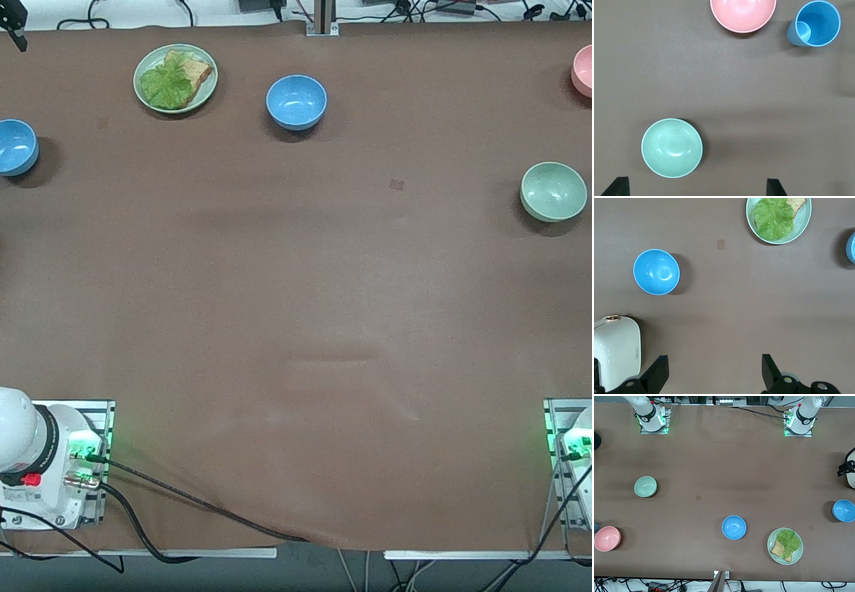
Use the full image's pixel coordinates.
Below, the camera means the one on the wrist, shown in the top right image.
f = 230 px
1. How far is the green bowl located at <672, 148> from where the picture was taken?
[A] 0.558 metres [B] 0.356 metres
A
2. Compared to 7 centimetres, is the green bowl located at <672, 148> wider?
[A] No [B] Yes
B
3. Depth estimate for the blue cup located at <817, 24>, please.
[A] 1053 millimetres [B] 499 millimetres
B
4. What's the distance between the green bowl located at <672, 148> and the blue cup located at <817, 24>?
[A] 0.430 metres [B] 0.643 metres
A
